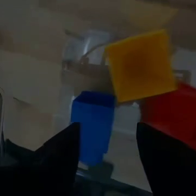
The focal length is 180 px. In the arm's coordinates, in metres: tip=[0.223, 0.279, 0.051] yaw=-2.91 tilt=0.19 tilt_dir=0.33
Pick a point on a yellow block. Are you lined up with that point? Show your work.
Yellow block: pixel (140, 65)
Going straight down, the gripper lands at: (113, 112)
Offset right in the picture: about 0.014 m
Offset up in the picture: about 0.039 m
Picture right, in the arm's axes = (cos(yaw), sin(yaw)) = (cos(-2.91), sin(-2.91)) = (-0.973, -0.230)
Picture up, in the arm's axes = (-sin(yaw), cos(yaw)) = (0.230, -0.973)
Move = offset right * picture right + offset up * picture up = 0.014 * (-0.973, -0.230) + 0.039 * (0.230, -0.973) = (-0.005, -0.041) m
Target = tip + move = (0.223, 0.279) + (-0.005, -0.041) = (0.218, 0.238) m
Distance to move = sqrt((-0.005)^2 + (-0.041)^2) = 0.041 m
Lined up (within 0.02 m)? 0.041 >= 0.02, so no
